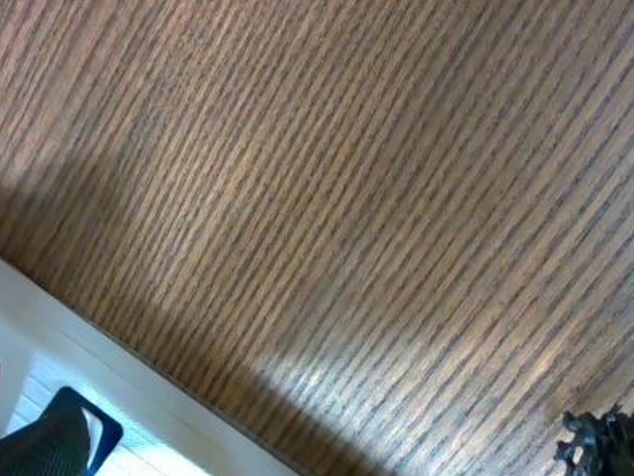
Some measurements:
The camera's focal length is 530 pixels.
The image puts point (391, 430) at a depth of 111 millimeters.
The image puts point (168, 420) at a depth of 107 millimeters.
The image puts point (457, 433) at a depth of 108 millimeters.
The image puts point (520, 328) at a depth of 102 millimeters.
